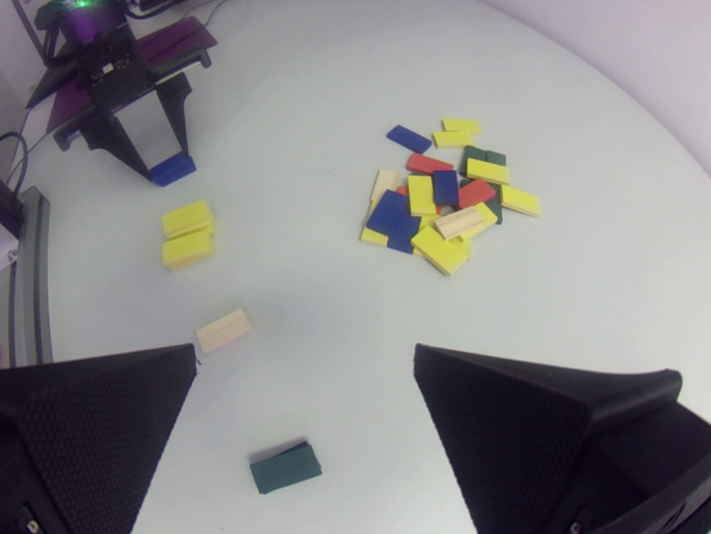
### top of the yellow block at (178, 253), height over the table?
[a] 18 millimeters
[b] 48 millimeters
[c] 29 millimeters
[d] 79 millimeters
[a]

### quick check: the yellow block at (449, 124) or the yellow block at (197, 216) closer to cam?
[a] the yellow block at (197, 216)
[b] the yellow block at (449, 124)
[a]

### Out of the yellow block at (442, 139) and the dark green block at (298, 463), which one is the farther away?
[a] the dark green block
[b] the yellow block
[b]

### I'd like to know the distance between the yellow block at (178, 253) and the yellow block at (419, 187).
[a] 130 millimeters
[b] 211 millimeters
[b]

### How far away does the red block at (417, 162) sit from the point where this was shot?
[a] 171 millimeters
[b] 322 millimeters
[b]

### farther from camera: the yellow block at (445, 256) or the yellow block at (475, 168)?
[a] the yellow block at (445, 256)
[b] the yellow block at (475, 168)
[b]

